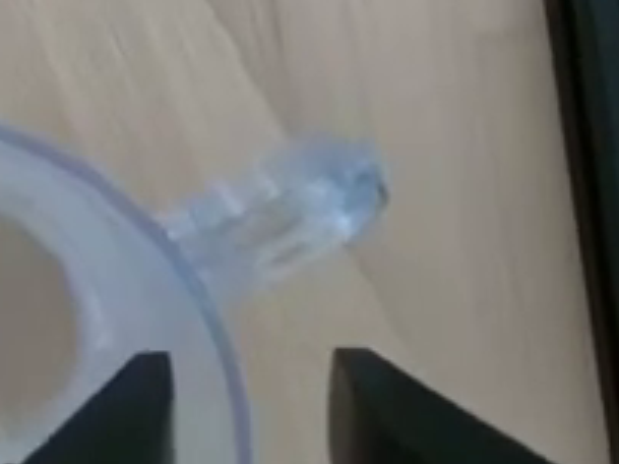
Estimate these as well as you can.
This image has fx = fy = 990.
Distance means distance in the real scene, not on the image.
The spot at (352, 328) and the spot at (16, 77) sit about 0.078 m from each other.
The camera's distance to the spot at (388, 431) comes out to 0.086 m.
In camera coordinates, the spot at (16, 77) has a depth of 0.170 m.
The camera depth at the spot at (83, 123) is 0.174 m.
From the camera's viewpoint, the closer of the spot at (580, 245) and the spot at (352, 328) is the spot at (352, 328).
A string stretched from the spot at (83, 123) to the spot at (260, 380) would measure 0.058 m.
The estimated depth of the spot at (181, 16) from the camera is 0.176 m.
